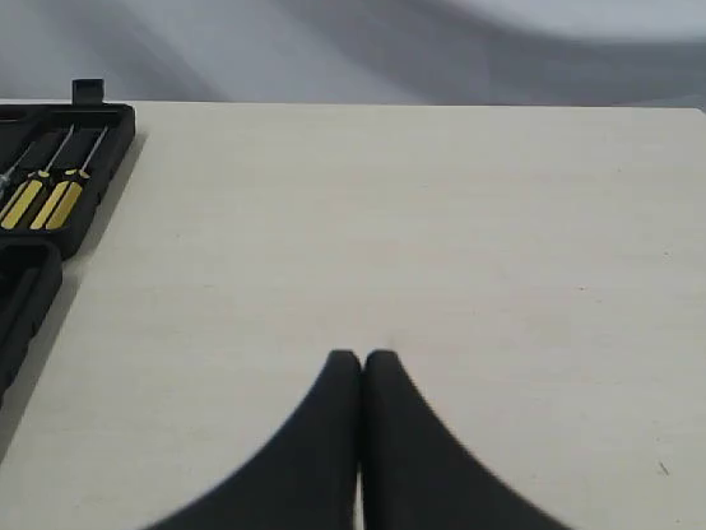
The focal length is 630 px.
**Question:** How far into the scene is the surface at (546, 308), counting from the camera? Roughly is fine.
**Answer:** The surface at (546, 308) sits about 0.39 meters away.

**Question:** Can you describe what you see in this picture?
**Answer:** I see a mostly bare, pale tabletop with my dark gripper fingers at the bottom and, at the left edge, part of a black case holding tools, including screwdrivers with yellow and black handles.

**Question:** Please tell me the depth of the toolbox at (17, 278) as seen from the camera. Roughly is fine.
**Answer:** I'd say 0.37 meters.

